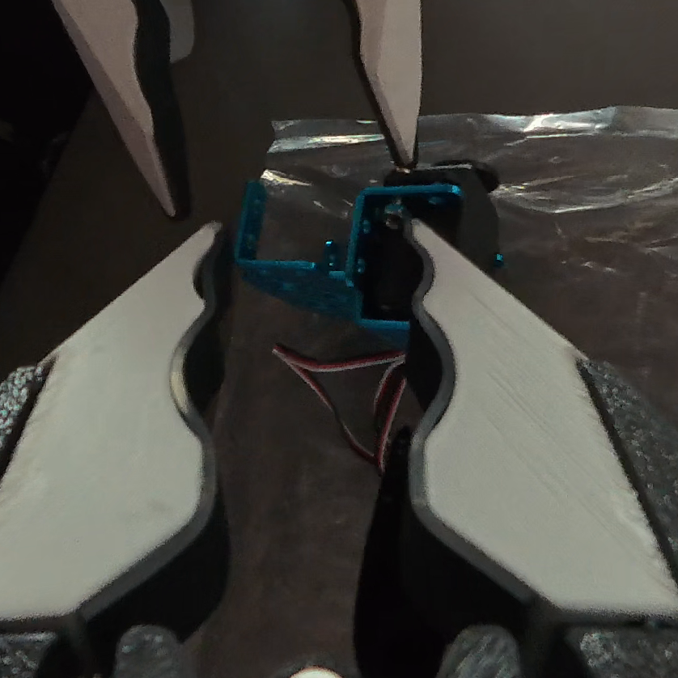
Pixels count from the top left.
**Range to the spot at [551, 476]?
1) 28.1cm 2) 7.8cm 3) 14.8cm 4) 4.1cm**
2) 7.8cm

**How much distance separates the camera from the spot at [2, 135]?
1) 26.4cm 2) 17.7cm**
1) 26.4cm

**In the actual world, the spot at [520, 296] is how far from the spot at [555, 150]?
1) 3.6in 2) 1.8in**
2) 1.8in

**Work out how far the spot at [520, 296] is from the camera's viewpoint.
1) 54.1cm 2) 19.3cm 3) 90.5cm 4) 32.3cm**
2) 19.3cm

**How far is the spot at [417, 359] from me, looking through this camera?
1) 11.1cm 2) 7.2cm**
1) 11.1cm

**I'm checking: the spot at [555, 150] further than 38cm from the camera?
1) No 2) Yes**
1) No

